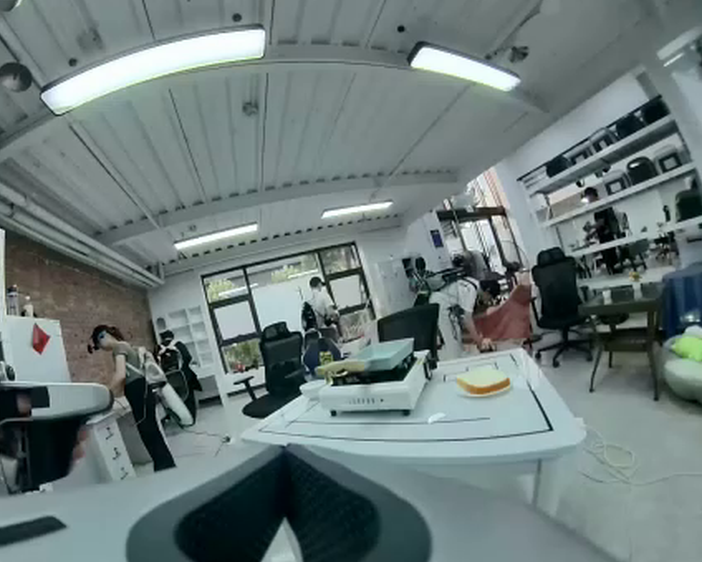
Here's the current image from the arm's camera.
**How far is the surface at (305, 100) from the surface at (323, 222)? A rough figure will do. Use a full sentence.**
From the surface at (305, 100) to the surface at (323, 222) it is 9 feet.

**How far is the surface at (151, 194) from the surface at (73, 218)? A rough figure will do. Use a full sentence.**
From the surface at (151, 194) to the surface at (73, 218) it is 3 feet.

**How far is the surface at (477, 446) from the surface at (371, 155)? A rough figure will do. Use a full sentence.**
From the surface at (477, 446) to the surface at (371, 155) it is 11 feet.

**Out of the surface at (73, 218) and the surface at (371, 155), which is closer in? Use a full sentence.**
From the camera's viewpoint, the closer of the surface at (73, 218) and the surface at (371, 155) is the surface at (73, 218).

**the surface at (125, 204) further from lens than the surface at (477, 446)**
Yes.

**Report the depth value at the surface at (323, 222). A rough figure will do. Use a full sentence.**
Looking through the camera, the surface at (323, 222) is about 16 feet away.

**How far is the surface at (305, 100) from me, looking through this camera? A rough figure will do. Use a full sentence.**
Looking through the camera, the surface at (305, 100) is about 7 feet away.

